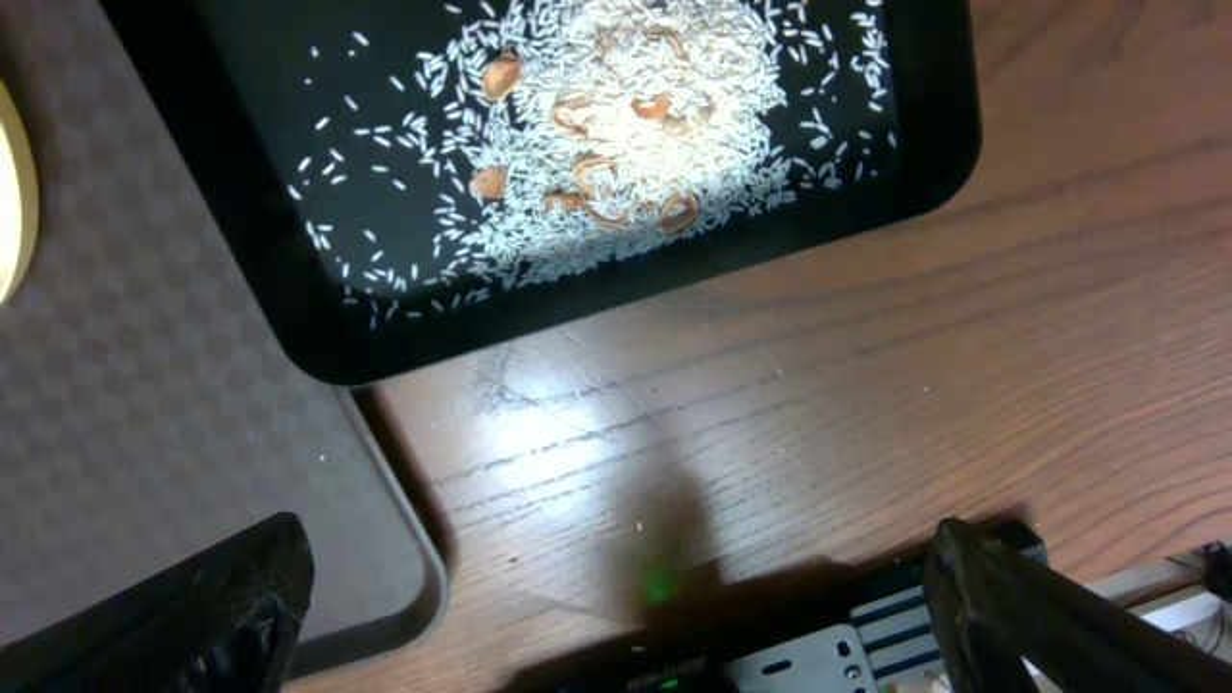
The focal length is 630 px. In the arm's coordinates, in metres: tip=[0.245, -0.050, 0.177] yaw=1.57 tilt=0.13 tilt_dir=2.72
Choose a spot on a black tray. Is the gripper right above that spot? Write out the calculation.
Black tray: pixel (353, 355)
Going straight down, the gripper lands at: (590, 304)
Error right in the image ≈ -0.102 m
Error up in the image ≈ -0.023 m
Image right, in the arm's axes = (cos(yaw), sin(yaw)) = (cos(1.57), sin(1.57)) = (0.001, 1.000)
Image up, in the arm's axes = (-sin(yaw), cos(yaw)) = (-1.000, 0.001)
Move = error right × image right + error up × image up = -0.102 × (0.001, 1.000) + (-0.023) × (-1.000, 0.001) = (0.023, -0.102) m
Target = tip + move = (0.245, -0.050) + (0.023, -0.102) = (0.268, -0.152) m
Distance to move = √(0.023² + (-0.102)²) = 0.105 m
Lined up (within 0.02 m)? 0.105 ≥ 0.02, so no
